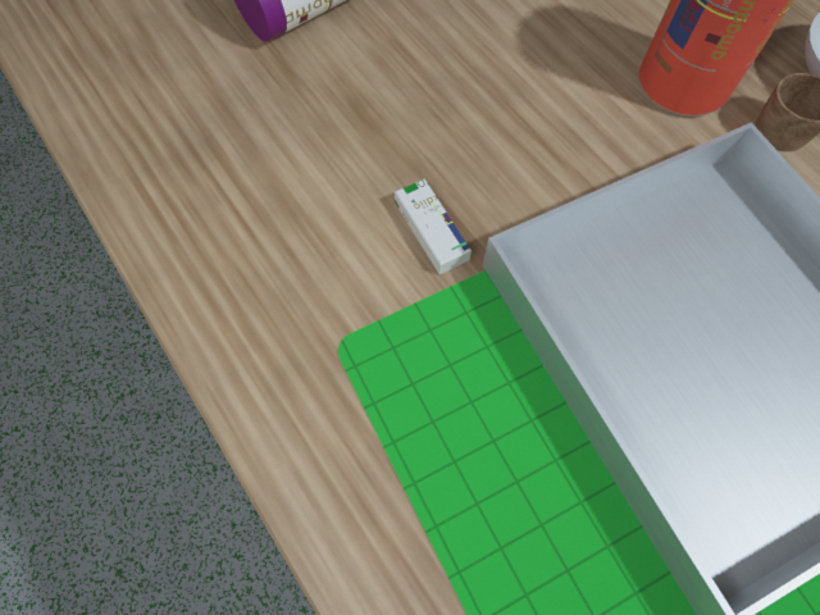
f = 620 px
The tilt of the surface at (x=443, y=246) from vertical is 90°.
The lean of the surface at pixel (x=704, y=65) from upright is 0°.
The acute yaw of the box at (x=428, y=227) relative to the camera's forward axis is 29°.
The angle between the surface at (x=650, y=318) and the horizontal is 0°.
